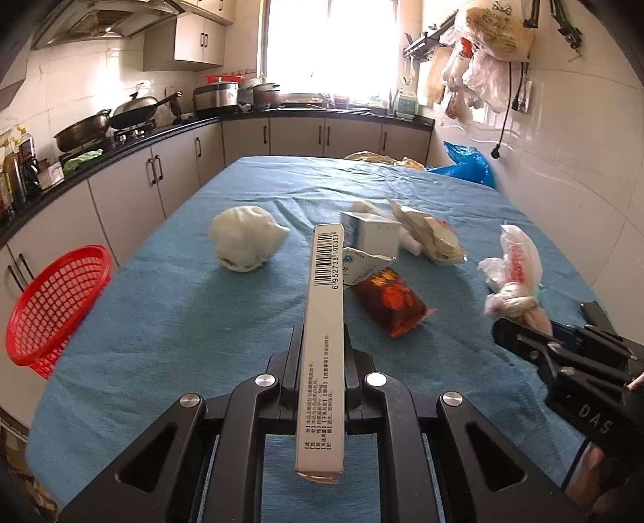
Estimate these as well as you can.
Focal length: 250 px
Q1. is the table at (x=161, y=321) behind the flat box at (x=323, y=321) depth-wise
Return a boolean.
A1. True

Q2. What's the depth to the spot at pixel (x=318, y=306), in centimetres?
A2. 9.2 centimetres

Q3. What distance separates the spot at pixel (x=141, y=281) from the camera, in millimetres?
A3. 198 millimetres

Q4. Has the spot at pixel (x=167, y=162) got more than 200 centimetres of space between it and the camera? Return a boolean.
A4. False

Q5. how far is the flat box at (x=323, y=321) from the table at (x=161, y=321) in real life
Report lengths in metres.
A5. 0.154 metres

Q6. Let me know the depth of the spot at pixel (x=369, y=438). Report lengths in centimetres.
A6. 11.5 centimetres

